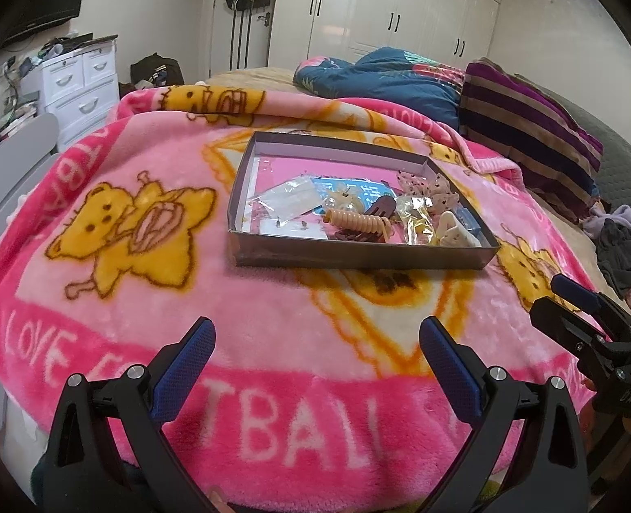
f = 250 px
range to the white comb clip at [455, 234]	23.4 cm
sensor-to-blue quilt at [381, 77] distance	57.4 cm
the spot at pixel [274, 48] vs the shallow grey box at [357, 256] depth delta	163.7 cm
the pink cartoon-bear blanket at [275, 318] depth estimate	18.6 cm
dist the pink cartoon-bear blanket at [275, 318] to the white comb clip at [455, 234]	19.7 cm
distance camera to the spot at pixel [287, 396]	14.0 cm
closer to camera (the spot at pixel [382, 387] vs the spot at pixel [222, 129])	The spot at pixel [382, 387]
the spot at pixel [485, 371] camera range	6.6 cm
